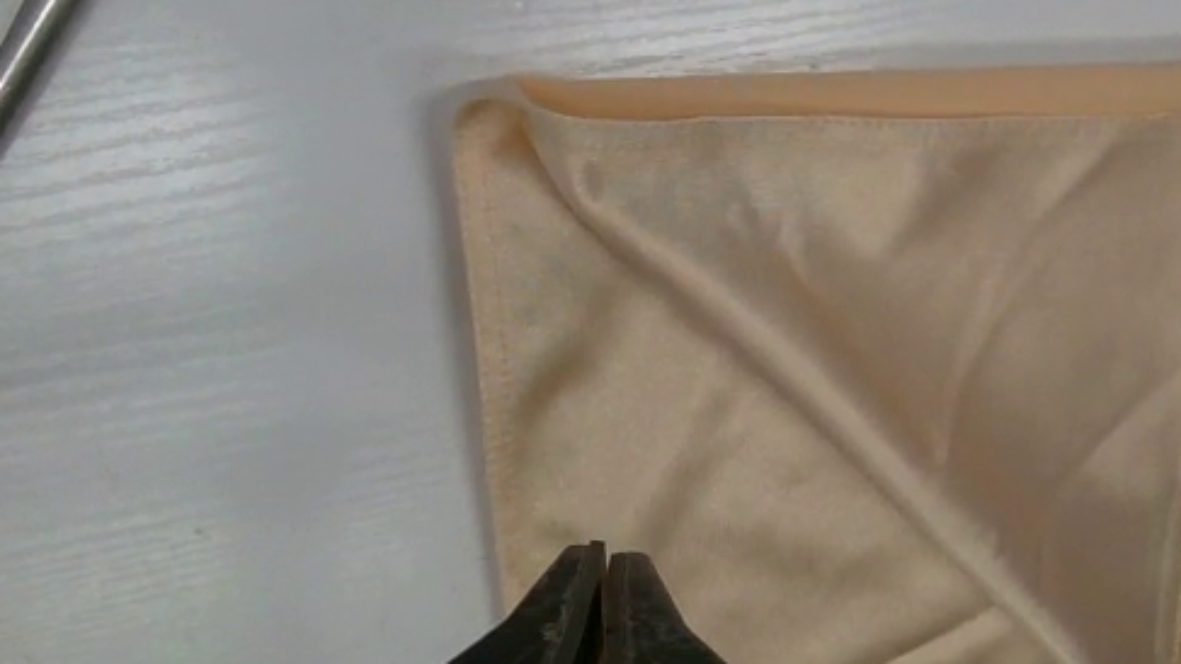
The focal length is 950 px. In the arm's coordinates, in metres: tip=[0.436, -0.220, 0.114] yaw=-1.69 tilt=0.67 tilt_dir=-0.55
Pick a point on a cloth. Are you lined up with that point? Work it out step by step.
Cloth: pixel (896, 352)
Spot straight below the gripper: (498, 420)
Gap right in the picture ≈ 0.114 m
Gap up in the picture ≈ 0.011 m
Picture right, in the arm's axes = (cos(yaw), sin(yaw)) = (cos(-1.69), sin(-1.69)) = (-0.119, -0.993)
Picture up, in the arm's axes = (-sin(yaw), cos(yaw)) = (0.993, -0.119)
Move = gap right × picture right + gap up × picture up = 0.114 × (-0.119, -0.993) + 0.011 × (0.993, -0.119) = (-0.003, -0.115) m
New position = tip + move = (0.436, -0.220) + (-0.003, -0.115) = (0.433, -0.335) m
Length of the move = √((-0.003)² + (-0.115)²) = 0.115 m
Lined up (within 0.02 m)? 0.115 ≥ 0.02, so no
